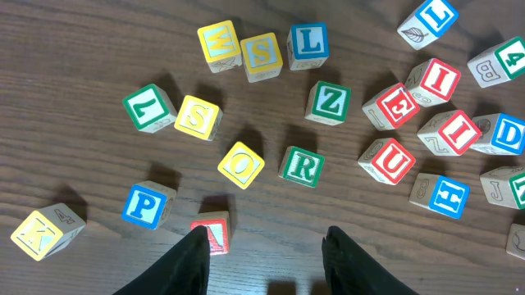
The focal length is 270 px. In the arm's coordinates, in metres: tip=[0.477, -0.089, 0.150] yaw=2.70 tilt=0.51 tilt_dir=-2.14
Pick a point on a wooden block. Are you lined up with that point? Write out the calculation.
Wooden block: pixel (148, 105)
Where the gripper would land: (251, 191)
Gap right in the image: about -0.084 m
Gap up in the image: about 0.073 m
Image right, in the arm's axes = (cos(yaw), sin(yaw)) = (cos(2.70), sin(2.70)) = (-0.904, 0.427)
Image up, in the arm's axes = (-sin(yaw), cos(yaw)) = (-0.427, -0.904)
Move = gap right * image right + gap up * image up = -0.084 * (-0.904, 0.427) + 0.073 * (-0.427, -0.904) = (0.045, -0.102) m
New position = tip + move = (0.477, -0.089) + (0.045, -0.102) = (0.522, -0.191) m
Length of the move = sqrt(0.045^2 + (-0.102)^2) = 0.111 m
Lined up (within 0.02 m)? 0.111 >= 0.02, so no
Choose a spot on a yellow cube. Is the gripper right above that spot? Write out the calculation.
Yellow cube: pixel (241, 165)
Where the gripper would land: (251, 191)
Gap right in the image: about -0.008 m
Gap up in the image: about 0.025 m
Image right, in the arm's axes = (cos(yaw), sin(yaw)) = (cos(2.70), sin(2.70)) = (-0.904, 0.427)
Image up, in the arm's axes = (-sin(yaw), cos(yaw)) = (-0.427, -0.904)
Move = gap right * image right + gap up * image up = -0.008 * (-0.904, 0.427) + 0.025 * (-0.427, -0.904) = (-0.003, -0.026) m
New position = tip + move = (0.477, -0.089) + (-0.003, -0.026) = (0.474, -0.115) m
Length of the move = sqrt((-0.003)^2 + (-0.026)^2) = 0.026 m
Lined up (within 0.02 m)? 0.026 >= 0.02, so no
